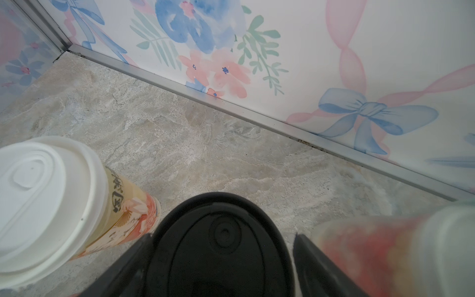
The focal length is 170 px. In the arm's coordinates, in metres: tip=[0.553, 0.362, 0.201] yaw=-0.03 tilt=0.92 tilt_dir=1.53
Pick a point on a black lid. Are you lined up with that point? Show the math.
Black lid: at (221, 247)
Where the gripper would land, going straight down: (228, 243)
Offset right in the image ≈ -0.004 m
Offset up in the image ≈ -0.001 m
Image right, in the arm's axes = (cos(yaw), sin(yaw)) = (cos(-0.03), sin(-0.03)) = (1.000, -0.030)
Image up, in the arm's axes = (-sin(yaw), cos(yaw)) = (0.030, 1.000)
Move = offset right × image right + offset up × image up = -0.004 × (1.000, -0.030) + (-0.001) × (0.030, 1.000) = (-0.004, -0.001) m
Goal = tip + move = (0.553, 0.362) + (-0.004, -0.001) = (0.549, 0.361) m
Length of the move = √((-0.004)² + (-0.001)²) = 0.004 m
Lined up (within 0.02 m)? 0.004 < 0.02, so yes
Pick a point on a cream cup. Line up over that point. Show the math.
Cream cup: at (51, 200)
Where the gripper would land, going straight down: (228, 243)
Offset right in the image ≈ -0.105 m
Offset up in the image ≈ 0.020 m
Image right, in the arm's axes = (cos(yaw), sin(yaw)) = (cos(-0.03), sin(-0.03)) = (1.000, -0.030)
Image up, in the arm's axes = (-sin(yaw), cos(yaw)) = (0.030, 1.000)
Move = offset right × image right + offset up × image up = -0.105 × (1.000, -0.030) + 0.020 × (0.030, 1.000) = (-0.104, 0.023) m
Goal = tip + move = (0.553, 0.362) + (-0.104, 0.023) = (0.449, 0.385) m
Length of the move = √((-0.104)² + 0.023²) = 0.107 m
Lined up to begin with (within 0.02 m)? 0.107 ≥ 0.02, so no
